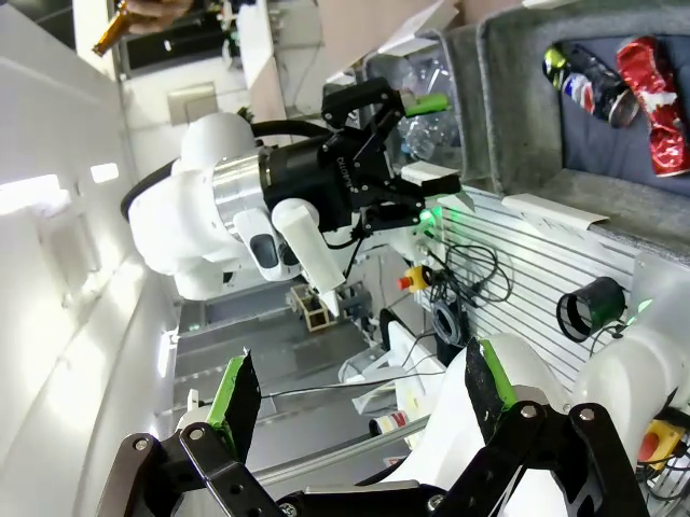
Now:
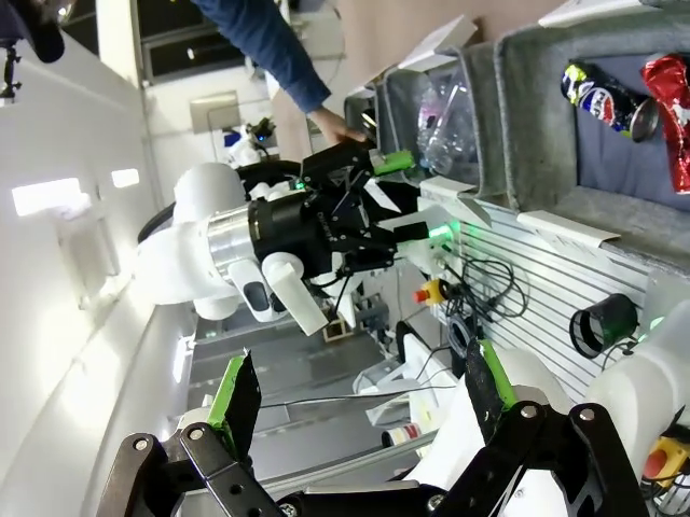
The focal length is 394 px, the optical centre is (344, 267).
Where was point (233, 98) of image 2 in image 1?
[210, 89]
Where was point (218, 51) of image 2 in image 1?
[195, 42]
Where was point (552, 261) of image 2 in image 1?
[537, 245]
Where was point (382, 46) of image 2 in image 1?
[361, 32]
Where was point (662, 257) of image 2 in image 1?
[652, 239]
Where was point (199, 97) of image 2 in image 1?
[177, 89]
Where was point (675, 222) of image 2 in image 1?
[663, 204]
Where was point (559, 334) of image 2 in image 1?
[545, 318]
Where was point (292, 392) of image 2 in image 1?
[278, 383]
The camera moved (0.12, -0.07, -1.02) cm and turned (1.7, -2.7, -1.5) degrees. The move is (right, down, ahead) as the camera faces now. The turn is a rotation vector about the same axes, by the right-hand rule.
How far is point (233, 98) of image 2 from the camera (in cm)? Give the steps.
Match in image 1: (210, 89)
Lens distortion: too large to triangulate
Estimated depth ≈ 523.9 cm
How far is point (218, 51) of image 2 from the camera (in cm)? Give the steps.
Match in image 1: (195, 42)
Lens distortion: too large to triangulate
Estimated depth ≈ 474.7 cm
